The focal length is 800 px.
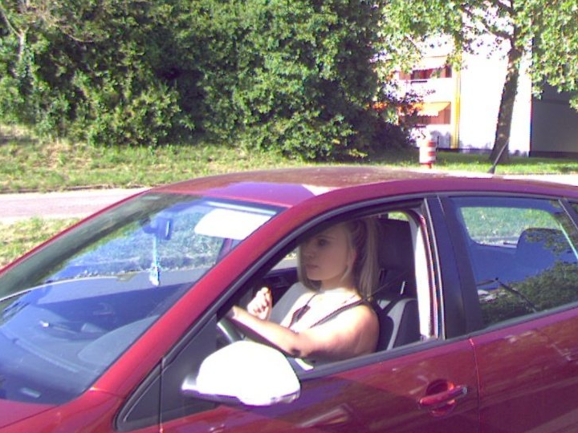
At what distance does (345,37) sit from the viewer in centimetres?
2314

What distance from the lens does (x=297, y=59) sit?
2244 cm

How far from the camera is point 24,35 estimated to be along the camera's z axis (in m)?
19.7

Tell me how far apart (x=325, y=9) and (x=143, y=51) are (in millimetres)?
5422

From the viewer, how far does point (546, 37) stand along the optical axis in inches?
820

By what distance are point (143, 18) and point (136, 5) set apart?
94 cm

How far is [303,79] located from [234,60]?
2.10 meters

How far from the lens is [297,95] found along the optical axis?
2218cm

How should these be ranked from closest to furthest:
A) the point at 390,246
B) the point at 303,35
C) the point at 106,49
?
the point at 390,246 → the point at 106,49 → the point at 303,35

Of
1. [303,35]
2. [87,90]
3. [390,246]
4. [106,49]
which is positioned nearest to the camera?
[390,246]

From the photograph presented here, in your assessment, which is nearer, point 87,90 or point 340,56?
point 87,90

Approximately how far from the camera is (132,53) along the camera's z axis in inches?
831

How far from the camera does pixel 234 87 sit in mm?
21832

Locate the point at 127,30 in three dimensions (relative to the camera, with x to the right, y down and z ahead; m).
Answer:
(-4.27, -4.80, 21.35)

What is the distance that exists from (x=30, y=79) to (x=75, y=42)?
4.80 ft

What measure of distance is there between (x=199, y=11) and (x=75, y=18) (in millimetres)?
3549

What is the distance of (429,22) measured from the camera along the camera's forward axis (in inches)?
822

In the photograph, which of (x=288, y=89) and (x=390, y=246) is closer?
(x=390, y=246)

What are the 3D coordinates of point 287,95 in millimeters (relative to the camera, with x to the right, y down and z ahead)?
(-17, -3276, 22123)

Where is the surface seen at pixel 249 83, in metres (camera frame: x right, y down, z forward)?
(-1.07, -3.52, 21.88)

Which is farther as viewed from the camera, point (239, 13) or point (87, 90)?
point (239, 13)

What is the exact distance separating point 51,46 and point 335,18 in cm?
769

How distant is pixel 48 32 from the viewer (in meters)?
19.6
